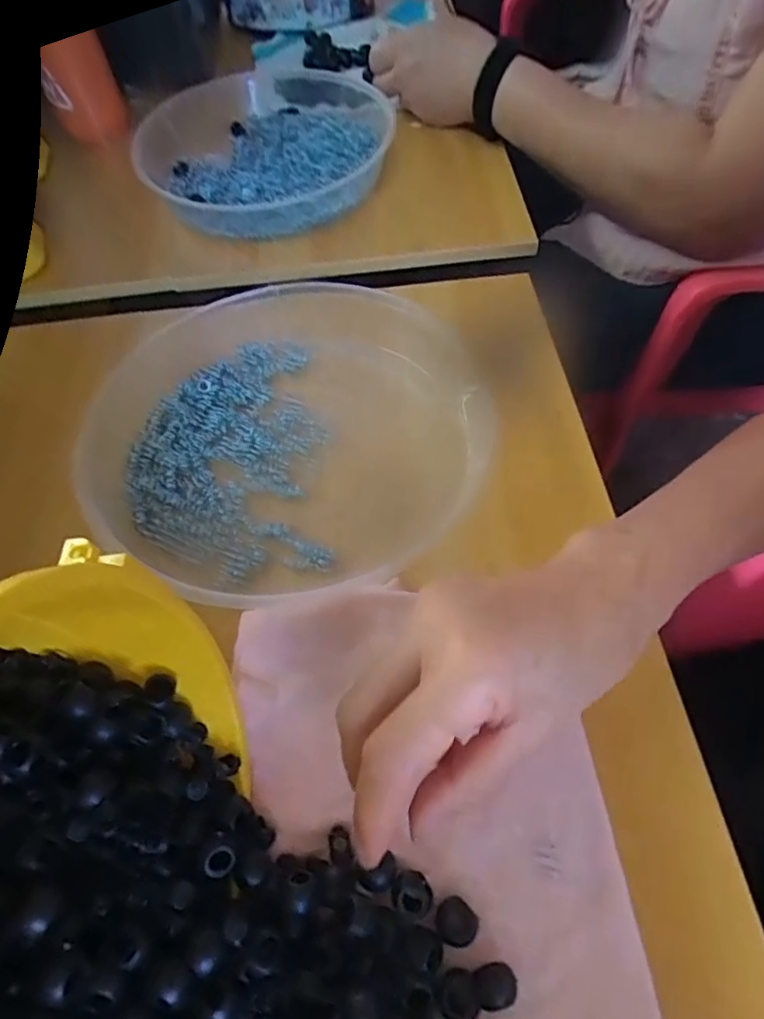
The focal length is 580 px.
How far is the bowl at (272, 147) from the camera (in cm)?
52.0
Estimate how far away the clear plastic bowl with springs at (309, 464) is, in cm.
35.6
